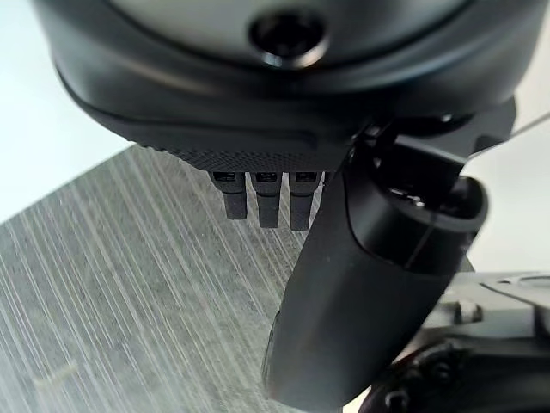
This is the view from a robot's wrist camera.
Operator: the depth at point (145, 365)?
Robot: 52.6 cm.
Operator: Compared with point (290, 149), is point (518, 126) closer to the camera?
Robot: Nope.
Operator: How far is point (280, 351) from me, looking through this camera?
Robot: 9.3 cm.
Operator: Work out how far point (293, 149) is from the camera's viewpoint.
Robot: 6.6 cm.
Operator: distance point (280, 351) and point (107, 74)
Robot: 9.3 cm.
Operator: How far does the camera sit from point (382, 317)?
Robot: 6.4 cm.
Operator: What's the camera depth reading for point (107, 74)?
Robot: 4.8 cm.
